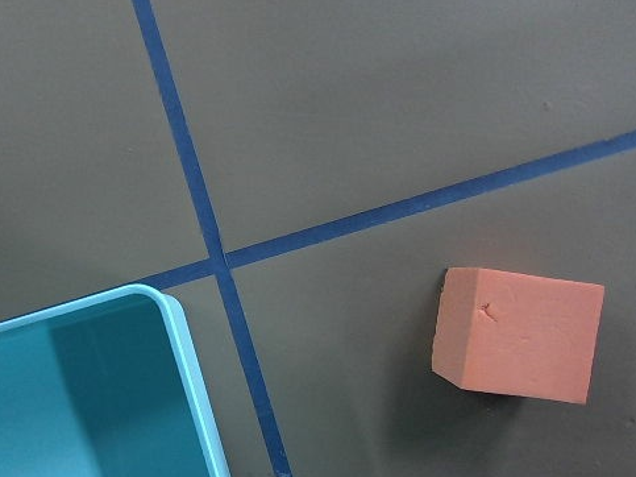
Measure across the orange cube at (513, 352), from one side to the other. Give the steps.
Actual size ≈ 6.0 cm
Edge pixels: (507, 395), (525, 275)
Size in the image = √((525 − 507)² + (395 − 275)²) = 121 px
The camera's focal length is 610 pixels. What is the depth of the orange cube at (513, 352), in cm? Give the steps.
Depth = focal length × actual size ÷ size in the image = 610 × 6.0 ÷ 121 = 30.2 cm
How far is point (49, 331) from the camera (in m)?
0.364
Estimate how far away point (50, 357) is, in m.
0.365
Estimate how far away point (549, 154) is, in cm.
35.6
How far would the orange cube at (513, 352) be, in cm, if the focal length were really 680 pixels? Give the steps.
Depth = focal length × actual size ÷ size in the image = 680 × 6.0 ÷ 121 = 33.7 cm
